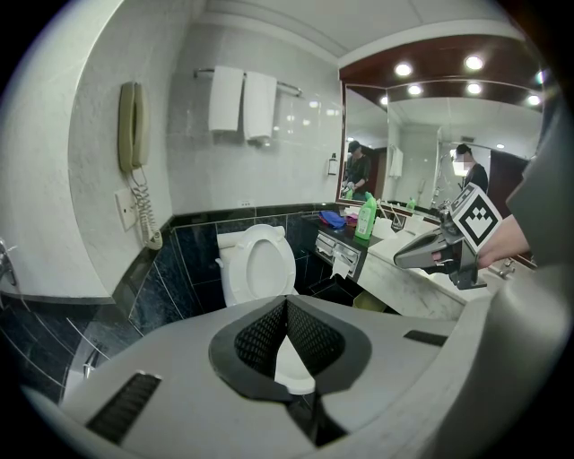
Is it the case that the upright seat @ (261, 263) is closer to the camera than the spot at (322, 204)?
yep

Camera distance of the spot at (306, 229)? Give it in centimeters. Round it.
Roughly 98cm from the viewpoint.

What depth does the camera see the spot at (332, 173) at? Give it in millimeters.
950mm or so.

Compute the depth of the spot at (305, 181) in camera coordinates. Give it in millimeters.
It's about 922mm away.

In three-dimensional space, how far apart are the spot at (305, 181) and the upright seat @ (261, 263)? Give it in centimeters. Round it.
Around 62cm.

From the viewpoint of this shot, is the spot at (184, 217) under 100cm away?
yep

